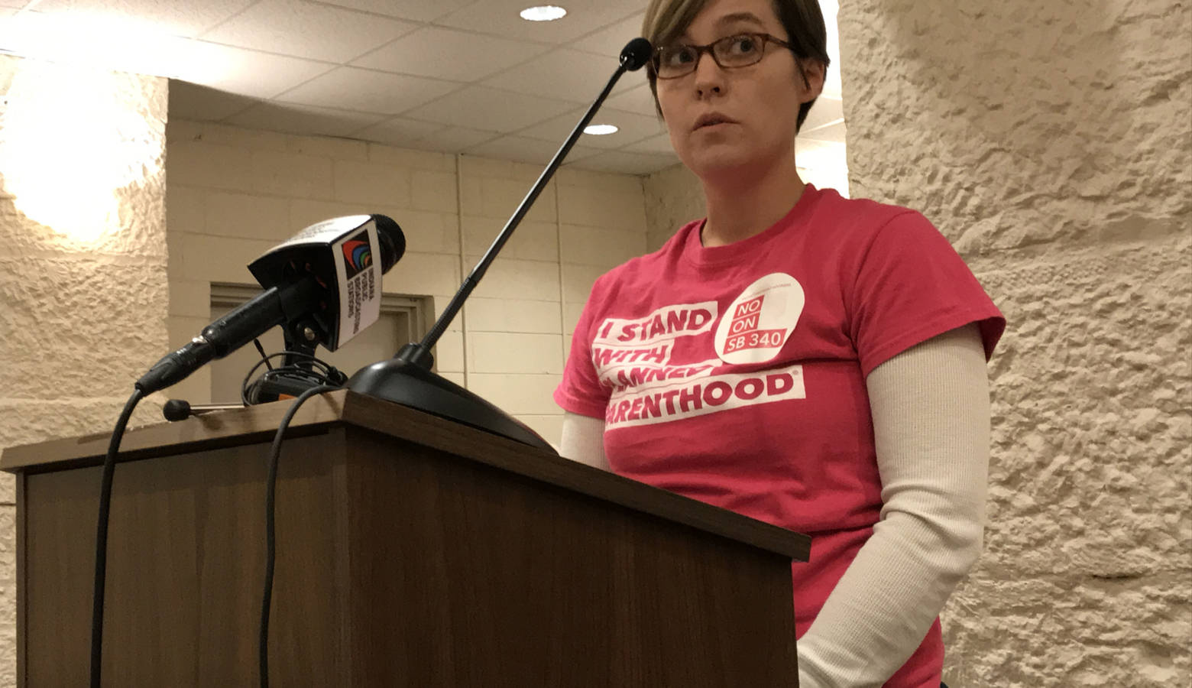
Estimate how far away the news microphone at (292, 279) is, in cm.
84.2
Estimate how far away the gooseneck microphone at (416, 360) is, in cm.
71.8
